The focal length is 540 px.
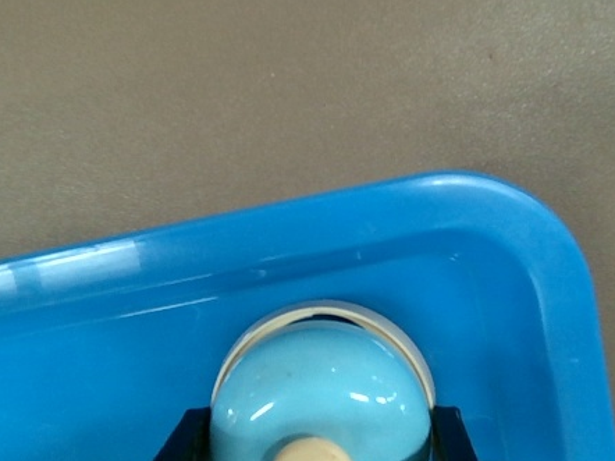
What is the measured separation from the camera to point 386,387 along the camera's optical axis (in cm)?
12.9

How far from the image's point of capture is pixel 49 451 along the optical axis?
175 mm

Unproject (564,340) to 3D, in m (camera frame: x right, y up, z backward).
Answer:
(0.061, -0.026, -0.123)

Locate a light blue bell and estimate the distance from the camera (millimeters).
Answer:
[322, 426], 127 millimeters

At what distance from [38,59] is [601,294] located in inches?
7.12

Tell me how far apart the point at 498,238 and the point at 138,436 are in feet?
0.408

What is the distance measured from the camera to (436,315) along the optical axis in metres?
0.155

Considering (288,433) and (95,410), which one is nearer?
(288,433)

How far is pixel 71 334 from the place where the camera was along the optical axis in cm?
17.0

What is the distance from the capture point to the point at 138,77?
16.3 centimetres

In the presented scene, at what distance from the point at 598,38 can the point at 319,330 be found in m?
0.114

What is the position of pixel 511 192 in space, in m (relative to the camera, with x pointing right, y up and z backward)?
(0.047, 0.009, -0.121)

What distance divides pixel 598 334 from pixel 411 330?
5.2 centimetres

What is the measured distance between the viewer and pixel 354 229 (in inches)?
4.99

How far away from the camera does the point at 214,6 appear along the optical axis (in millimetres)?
158

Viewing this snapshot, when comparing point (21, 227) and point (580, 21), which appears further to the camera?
point (21, 227)

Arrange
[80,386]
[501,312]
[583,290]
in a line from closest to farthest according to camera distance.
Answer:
1. [583,290]
2. [501,312]
3. [80,386]

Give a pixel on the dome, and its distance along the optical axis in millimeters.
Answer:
(322, 454), 124 millimeters

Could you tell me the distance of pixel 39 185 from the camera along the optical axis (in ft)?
0.556
